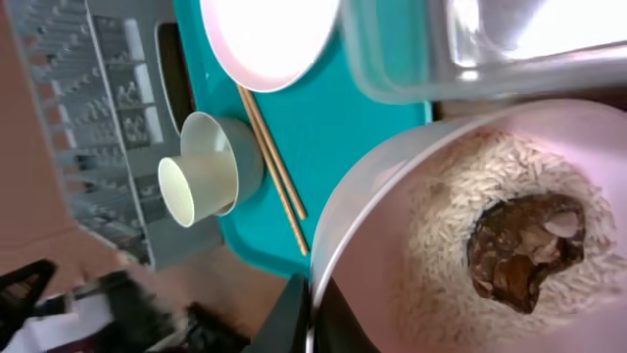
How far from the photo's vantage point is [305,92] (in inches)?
11.87

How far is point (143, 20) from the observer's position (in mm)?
386

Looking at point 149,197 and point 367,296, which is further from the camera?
point 149,197

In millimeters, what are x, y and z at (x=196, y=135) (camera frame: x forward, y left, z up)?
(391, 141, 48)

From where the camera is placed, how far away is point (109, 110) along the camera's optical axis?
1.954ft

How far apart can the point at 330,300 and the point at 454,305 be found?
67 mm

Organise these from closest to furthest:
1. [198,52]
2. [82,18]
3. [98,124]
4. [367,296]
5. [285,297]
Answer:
[285,297], [367,296], [198,52], [82,18], [98,124]

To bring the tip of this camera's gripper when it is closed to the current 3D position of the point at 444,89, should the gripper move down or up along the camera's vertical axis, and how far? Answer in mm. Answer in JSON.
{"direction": "up", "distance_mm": 93}

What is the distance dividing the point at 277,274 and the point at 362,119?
212 mm

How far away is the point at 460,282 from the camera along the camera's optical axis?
11.6 centimetres

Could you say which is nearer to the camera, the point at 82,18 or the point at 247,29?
the point at 247,29

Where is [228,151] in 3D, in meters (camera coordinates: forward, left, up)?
(0.365, 0.094, 0.027)

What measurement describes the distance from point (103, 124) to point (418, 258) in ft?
2.295

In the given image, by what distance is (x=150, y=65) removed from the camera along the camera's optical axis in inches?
15.57

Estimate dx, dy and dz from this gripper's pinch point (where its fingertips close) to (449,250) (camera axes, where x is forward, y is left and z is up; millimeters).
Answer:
(20, -50, 8)

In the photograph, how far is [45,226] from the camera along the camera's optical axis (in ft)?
2.640

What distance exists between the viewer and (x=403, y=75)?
23.4 cm

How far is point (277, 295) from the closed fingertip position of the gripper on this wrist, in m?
0.347

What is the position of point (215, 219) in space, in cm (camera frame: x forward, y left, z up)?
(46.9, 14.1, -6.5)

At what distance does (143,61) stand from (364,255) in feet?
1.308

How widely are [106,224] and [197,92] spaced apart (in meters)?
0.405

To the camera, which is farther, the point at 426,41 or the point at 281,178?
the point at 281,178

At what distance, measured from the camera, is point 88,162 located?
29.20 inches

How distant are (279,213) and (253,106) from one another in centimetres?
12.4

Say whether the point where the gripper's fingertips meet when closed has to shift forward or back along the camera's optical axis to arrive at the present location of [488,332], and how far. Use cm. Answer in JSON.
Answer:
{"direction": "forward", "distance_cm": 2.2}

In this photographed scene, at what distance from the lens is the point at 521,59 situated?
18.6 centimetres

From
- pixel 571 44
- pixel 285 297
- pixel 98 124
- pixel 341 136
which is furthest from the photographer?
pixel 98 124
